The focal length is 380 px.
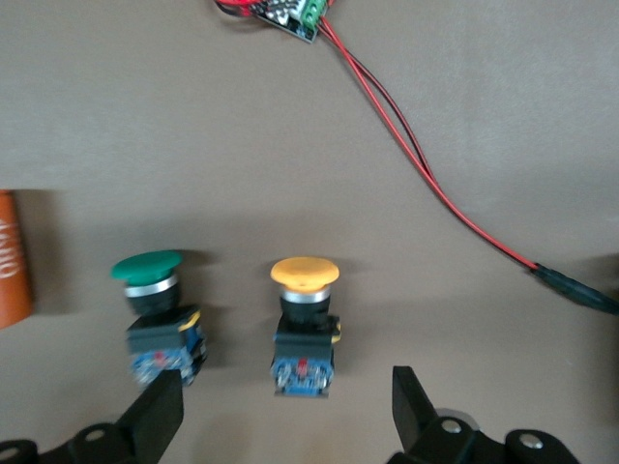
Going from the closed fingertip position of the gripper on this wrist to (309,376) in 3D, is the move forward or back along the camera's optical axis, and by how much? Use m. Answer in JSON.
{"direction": "forward", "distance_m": 0.052}

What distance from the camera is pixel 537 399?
24.5 cm

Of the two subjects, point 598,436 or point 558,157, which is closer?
point 558,157

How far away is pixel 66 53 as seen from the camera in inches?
8.54

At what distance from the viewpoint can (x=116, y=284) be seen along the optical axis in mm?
241

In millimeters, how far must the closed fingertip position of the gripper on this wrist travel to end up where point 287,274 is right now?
57

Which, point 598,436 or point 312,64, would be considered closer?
point 312,64

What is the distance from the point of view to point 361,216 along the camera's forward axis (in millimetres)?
228

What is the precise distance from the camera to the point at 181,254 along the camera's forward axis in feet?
0.775

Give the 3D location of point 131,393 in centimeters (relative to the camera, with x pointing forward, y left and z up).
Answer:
(25.4, 12.4, -10.8)

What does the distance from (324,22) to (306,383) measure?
0.205m

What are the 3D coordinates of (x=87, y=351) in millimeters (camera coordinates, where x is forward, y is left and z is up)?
(249, 151, -77)

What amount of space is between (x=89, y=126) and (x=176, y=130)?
53 millimetres

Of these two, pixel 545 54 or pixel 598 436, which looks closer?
pixel 545 54

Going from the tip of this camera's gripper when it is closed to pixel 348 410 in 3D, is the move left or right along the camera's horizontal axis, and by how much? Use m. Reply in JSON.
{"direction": "right", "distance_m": 0.035}

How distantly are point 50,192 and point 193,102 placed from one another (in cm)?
10.7

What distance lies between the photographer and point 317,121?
21.9cm

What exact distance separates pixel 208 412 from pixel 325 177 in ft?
0.580

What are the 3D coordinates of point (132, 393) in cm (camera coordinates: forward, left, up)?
(25.4, 12.3, -10.8)

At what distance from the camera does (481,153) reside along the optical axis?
0.220 meters

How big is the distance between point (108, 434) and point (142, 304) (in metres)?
0.116

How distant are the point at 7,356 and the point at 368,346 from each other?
24.3 cm

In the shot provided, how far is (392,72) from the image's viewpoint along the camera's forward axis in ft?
0.700

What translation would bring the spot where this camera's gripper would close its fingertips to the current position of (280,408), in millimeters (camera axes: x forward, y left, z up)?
(88, 11, -54)

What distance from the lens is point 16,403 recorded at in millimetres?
257
